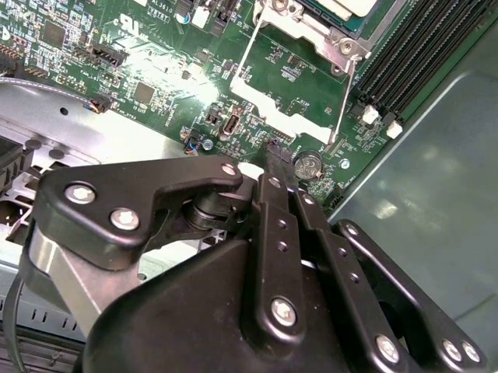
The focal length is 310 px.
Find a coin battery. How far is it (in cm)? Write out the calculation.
Position in the image: (310, 164)
Opposite edges: (304, 150), (310, 179)
Apparent size = √((310 − 304)² + (179 − 150)²) = 30 px
Physical size ≈ 2.2 cm
Distance = focal length × physical size ÷ apparent size = 310 × 2.2 ÷ 30 = 22.7 cm
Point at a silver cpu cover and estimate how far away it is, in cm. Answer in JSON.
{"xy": [311, 32], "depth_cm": 17.3}
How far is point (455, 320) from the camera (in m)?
0.13
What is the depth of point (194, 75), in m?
0.19
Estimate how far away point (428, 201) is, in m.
0.17
